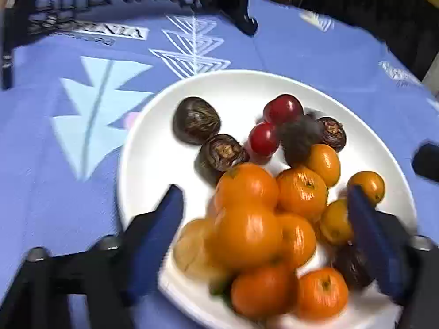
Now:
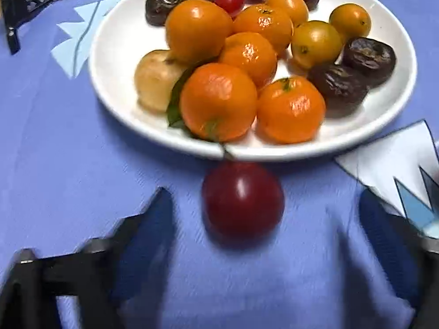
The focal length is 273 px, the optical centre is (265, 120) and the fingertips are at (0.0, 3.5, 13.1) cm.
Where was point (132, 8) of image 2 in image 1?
[160, 113]
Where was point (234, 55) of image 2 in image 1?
[287, 250]
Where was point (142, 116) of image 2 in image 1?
[181, 282]
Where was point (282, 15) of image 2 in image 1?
[320, 184]
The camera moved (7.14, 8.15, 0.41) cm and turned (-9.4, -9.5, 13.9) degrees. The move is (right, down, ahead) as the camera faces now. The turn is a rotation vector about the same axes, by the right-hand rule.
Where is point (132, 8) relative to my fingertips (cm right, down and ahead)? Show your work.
Same point in image 1: (160, 113)
Lens distortion: too large to triangulate
Estimated depth ≈ 21.5 cm
Right of the camera ≈ -12.3 cm
Down from the camera ≈ -10.3 cm
From the fingertips = (right, down, depth) - fingertips = (-12.3, -10.3, 21.5) - (0.0, 3.5, 13.1) = (-12.3, -13.8, 8.4) cm
Between the fingers? no
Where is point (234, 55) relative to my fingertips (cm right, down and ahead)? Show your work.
Same point in image 1: (287, 250)
Lens distortion: too large to triangulate
Estimated depth ≈ 15.4 cm
Right of the camera = (x - centre x) * depth / focal length = (234 - 265) * 15.4 / 273 = -1.7 cm
Down from the camera = (y - centre y) * depth / focal length = (55 - 120) * 15.4 / 273 = -3.7 cm
From the fingertips = (right, down, depth) - fingertips = (-1.7, -3.7, 15.4) - (0.0, 3.5, 13.1) = (-1.7, -7.2, 2.3) cm
Between the fingers? no
